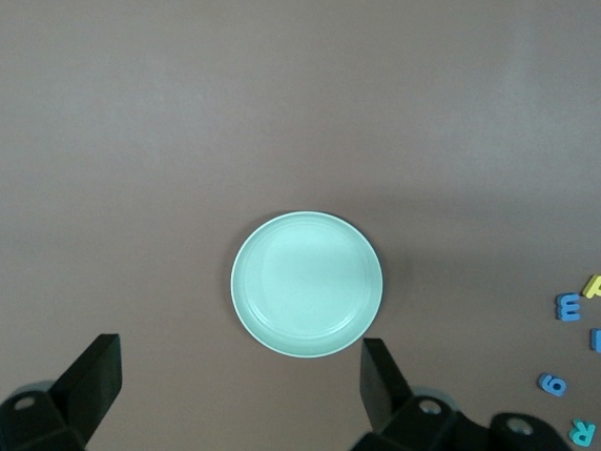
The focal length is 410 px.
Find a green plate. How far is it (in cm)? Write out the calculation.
Location: (307, 283)
Edges: (230, 284), (382, 284)
Apparent size = 382 − 230 = 152 px
Physical size ≈ 20.0 cm
Distance from the camera = focal length × physical size / apparent size = 410 × 20.0 / 152 = 53.9 cm
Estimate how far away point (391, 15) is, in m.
0.514
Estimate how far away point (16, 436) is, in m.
0.090
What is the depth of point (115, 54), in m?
0.530
